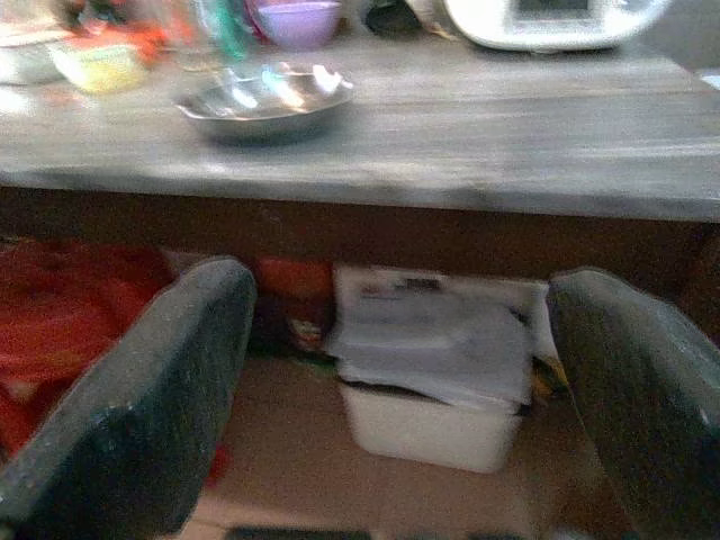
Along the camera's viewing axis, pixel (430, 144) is 348 mm out.
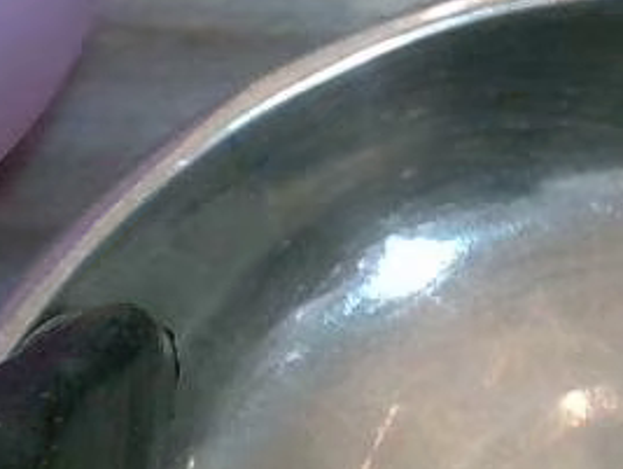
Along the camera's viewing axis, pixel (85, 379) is 80 mm out.
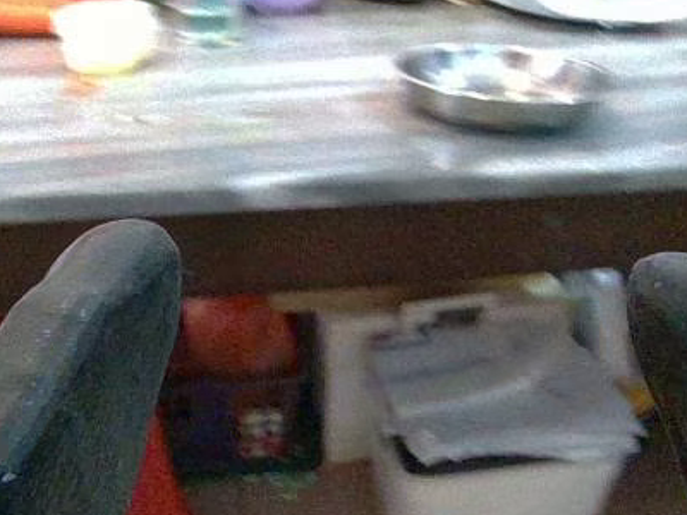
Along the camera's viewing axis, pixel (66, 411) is 64 mm out.
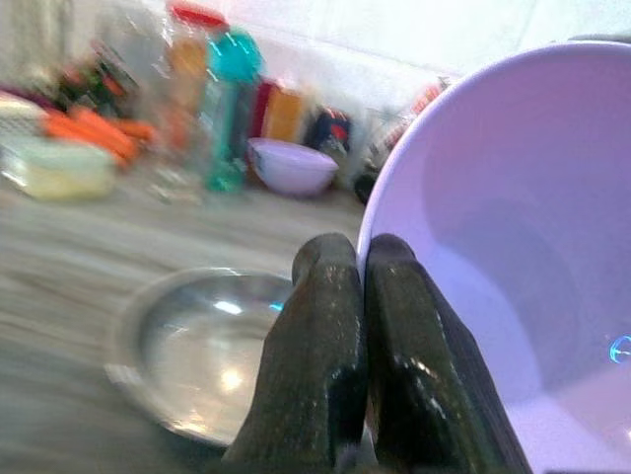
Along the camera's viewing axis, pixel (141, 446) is 182 mm out.
